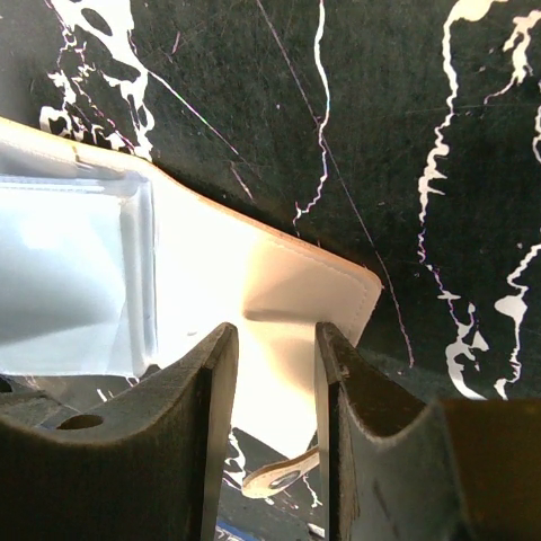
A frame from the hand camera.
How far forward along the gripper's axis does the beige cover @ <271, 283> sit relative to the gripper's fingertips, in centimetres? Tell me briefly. Estimated 1.0 centimeters.
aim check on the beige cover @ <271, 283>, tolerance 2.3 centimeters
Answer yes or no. Yes.
